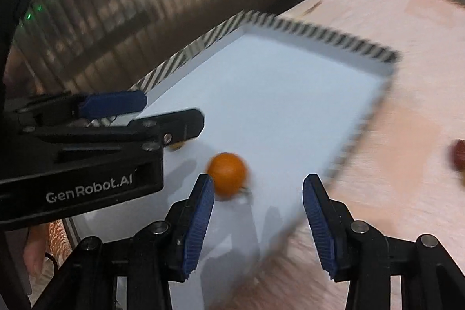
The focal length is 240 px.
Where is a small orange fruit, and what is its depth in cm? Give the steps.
Position in the image: (227, 169)
Endpoints: (219, 153), (236, 193)
Apparent size = √((236 − 219)² + (193 − 153)²) = 43 px
Actual size ≈ 3.1 cm
Distance from the camera = focal length × actual size / apparent size = 240 × 3.1 / 43 = 17.3 cm
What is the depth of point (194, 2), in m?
0.413
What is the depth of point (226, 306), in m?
0.125
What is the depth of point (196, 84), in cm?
28.5
